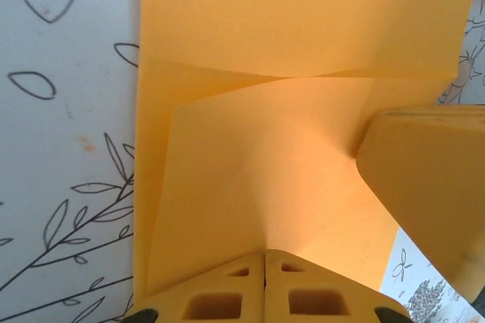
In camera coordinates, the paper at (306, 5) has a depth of 7.3 centimeters.
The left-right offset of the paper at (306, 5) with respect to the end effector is 0.8 centimeters right.
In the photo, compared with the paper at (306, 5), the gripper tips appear lower.
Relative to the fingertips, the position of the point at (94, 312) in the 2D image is lower.
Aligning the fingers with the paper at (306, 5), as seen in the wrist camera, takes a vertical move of 6.5 centimeters up.
